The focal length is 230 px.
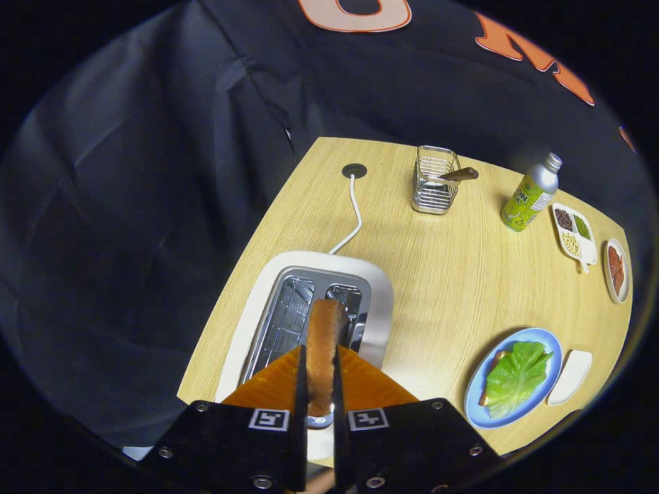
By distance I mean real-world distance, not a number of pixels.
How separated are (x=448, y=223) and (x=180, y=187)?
73.5cm

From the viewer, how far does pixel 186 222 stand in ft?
2.11

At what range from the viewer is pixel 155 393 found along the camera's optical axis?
1.432 ft

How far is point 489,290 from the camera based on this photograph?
319mm

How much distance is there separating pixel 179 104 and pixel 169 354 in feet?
3.00

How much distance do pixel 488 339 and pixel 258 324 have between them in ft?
1.10

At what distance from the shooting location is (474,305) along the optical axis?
312 mm

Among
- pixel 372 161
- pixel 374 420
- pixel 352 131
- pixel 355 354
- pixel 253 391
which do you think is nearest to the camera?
pixel 374 420

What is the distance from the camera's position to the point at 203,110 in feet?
1.82

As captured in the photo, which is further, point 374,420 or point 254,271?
point 254,271

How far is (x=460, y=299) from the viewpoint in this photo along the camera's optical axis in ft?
1.06

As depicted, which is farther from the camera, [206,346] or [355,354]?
[206,346]

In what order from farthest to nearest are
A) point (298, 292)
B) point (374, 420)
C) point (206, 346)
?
point (206, 346) > point (298, 292) > point (374, 420)

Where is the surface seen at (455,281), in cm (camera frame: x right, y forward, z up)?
(20.9, 34.1, -6.4)

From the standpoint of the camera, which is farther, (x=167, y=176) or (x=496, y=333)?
(x=167, y=176)

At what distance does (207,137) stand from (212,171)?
15.3 cm

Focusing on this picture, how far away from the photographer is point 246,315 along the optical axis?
19.8 centimetres

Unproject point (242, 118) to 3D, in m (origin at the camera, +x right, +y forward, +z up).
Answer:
(-0.299, 0.664, 0.530)

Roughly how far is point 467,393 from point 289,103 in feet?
3.34

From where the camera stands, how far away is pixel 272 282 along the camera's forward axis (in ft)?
0.70

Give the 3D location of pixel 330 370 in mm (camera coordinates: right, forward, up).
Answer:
(1, 108, -75)

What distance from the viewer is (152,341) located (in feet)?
1.61

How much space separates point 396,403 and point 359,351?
0.302ft
